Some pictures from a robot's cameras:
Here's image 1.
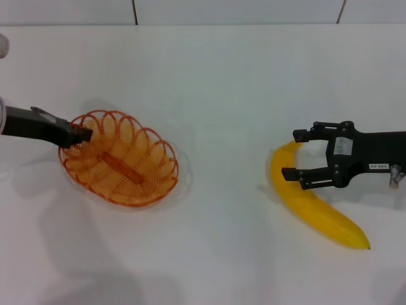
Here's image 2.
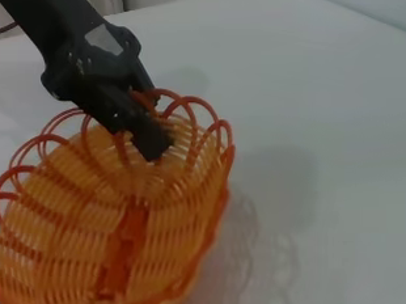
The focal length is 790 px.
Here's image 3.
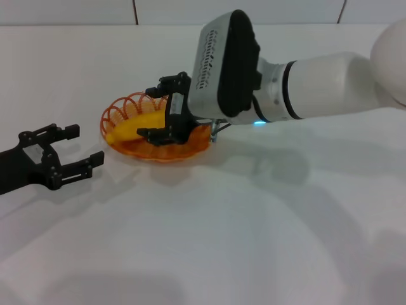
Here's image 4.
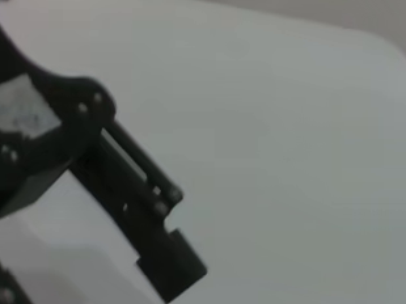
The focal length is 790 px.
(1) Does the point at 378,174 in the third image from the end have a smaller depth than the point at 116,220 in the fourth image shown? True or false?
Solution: false
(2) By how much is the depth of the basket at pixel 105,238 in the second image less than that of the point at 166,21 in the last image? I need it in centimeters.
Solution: 16.2 cm
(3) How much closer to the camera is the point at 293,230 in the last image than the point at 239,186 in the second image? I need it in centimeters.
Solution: 6.6 cm
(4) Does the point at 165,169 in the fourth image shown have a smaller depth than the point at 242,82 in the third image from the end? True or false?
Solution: true
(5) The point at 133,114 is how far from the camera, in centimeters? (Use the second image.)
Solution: 43.5 cm
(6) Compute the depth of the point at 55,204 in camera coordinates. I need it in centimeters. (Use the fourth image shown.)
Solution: 39.2 cm
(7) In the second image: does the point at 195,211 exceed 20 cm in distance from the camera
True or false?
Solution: true
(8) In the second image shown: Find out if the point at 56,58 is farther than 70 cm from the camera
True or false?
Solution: false
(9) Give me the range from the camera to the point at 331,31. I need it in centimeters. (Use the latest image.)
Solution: 68.4 cm
